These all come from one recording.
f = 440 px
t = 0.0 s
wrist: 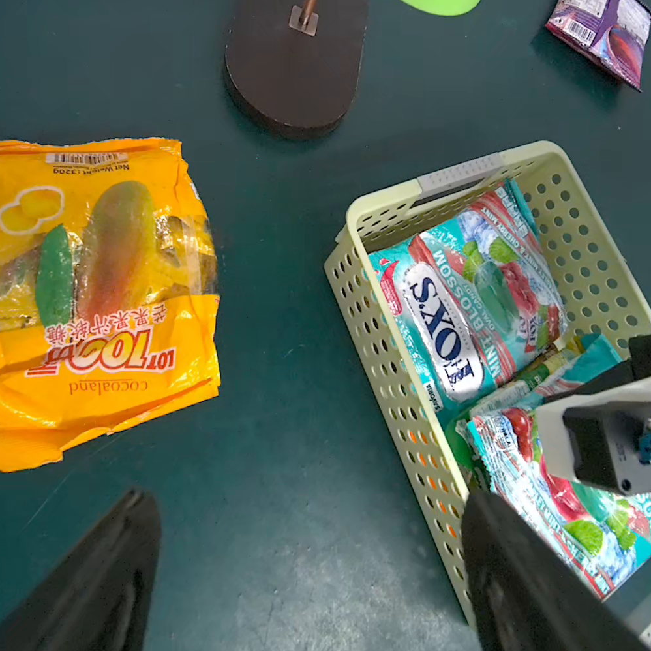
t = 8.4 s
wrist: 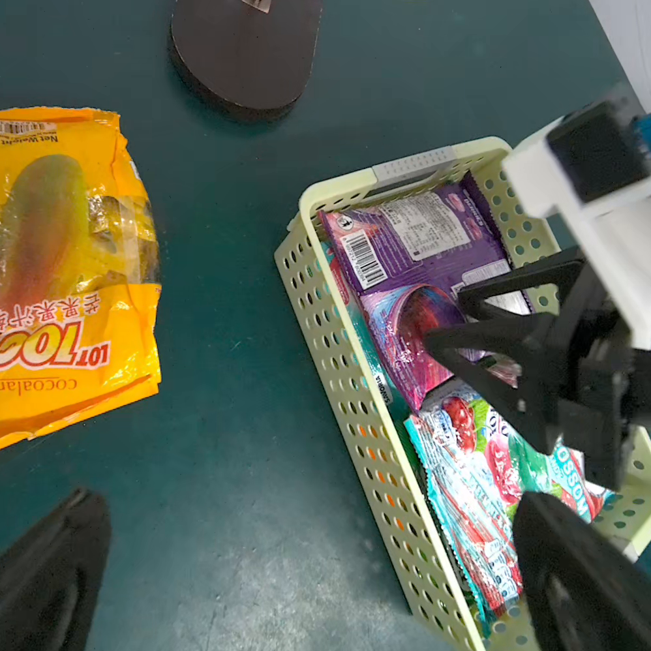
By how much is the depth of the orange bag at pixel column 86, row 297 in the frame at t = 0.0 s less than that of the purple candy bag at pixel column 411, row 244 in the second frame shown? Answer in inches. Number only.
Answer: 1.9
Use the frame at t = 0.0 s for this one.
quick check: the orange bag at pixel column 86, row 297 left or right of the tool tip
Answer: left
